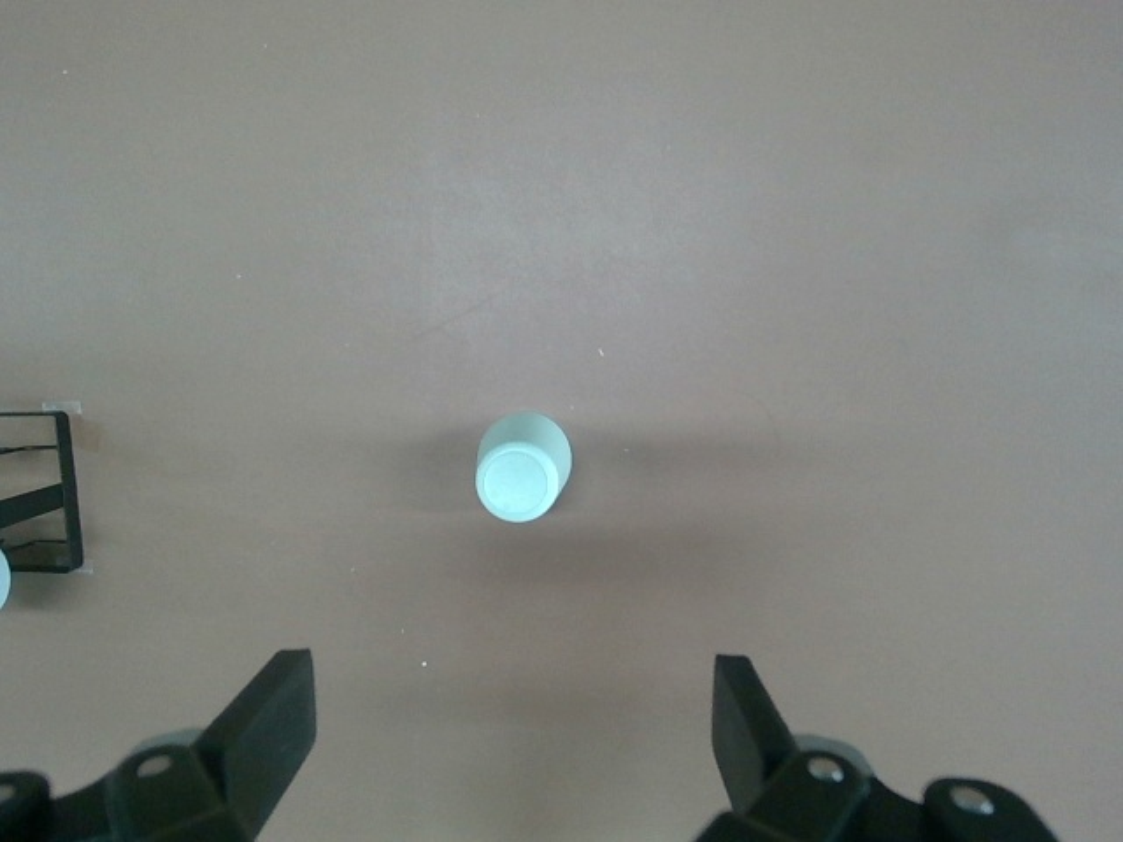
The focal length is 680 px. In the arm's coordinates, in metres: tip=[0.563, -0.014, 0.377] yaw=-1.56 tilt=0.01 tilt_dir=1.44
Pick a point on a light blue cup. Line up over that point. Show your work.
Light blue cup: at (523, 460)
Spot straight below the gripper: (551, 461)
Gap right in the image ≈ -0.019 m
Gap up in the image ≈ 0.002 m
Image right, in the arm's axes = (cos(yaw), sin(yaw)) = (cos(-1.56), sin(-1.56)) = (0.011, -1.000)
Image up, in the arm's axes = (-sin(yaw), cos(yaw)) = (1.000, 0.011)
Move = gap right × image right + gap up × image up = -0.019 × (0.011, -1.000) + 0.002 × (1.000, 0.011) = (0.002, 0.019) m
Target = tip + move = (0.563, -0.014) + (0.002, 0.019) = (0.565, 0.005) m
Length of the move = √(0.002² + 0.019²) = 0.019 m
Lined up to begin with (within 0.02 m)? 0.019 < 0.02, so yes
